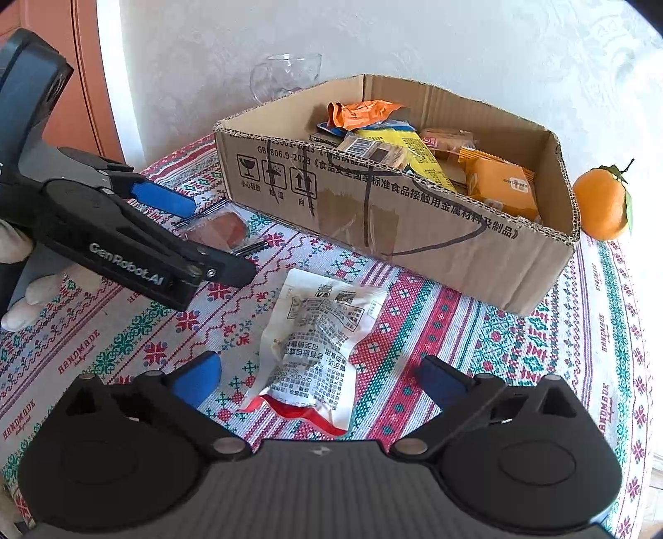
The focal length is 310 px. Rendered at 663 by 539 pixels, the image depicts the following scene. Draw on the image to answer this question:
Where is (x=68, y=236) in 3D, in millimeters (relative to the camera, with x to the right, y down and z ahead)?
(-92, -18, 85)

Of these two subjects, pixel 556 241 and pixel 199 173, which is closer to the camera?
pixel 556 241

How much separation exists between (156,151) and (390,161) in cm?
78.0

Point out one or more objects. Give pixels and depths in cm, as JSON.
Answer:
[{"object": "cardboard box", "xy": [414, 232], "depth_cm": 16.3}, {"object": "white snack pouch", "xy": [318, 343], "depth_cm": 13.3}]

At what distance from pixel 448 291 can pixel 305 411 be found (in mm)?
109

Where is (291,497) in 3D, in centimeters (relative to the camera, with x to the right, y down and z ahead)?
(-0.5, 3.4, 4.1)

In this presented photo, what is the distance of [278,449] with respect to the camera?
0.056 meters

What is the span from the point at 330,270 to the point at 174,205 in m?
0.130

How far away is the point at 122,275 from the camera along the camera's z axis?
0.345ft

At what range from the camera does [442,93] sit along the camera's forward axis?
292 millimetres

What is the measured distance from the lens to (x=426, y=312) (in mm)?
165

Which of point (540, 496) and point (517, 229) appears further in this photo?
point (517, 229)

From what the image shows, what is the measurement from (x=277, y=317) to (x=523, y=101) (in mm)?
380

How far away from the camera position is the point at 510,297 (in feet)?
0.491

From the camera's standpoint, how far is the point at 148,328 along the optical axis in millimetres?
156

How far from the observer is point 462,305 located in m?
0.168

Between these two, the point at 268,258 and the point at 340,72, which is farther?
the point at 340,72

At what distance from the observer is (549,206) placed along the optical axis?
18.9 centimetres
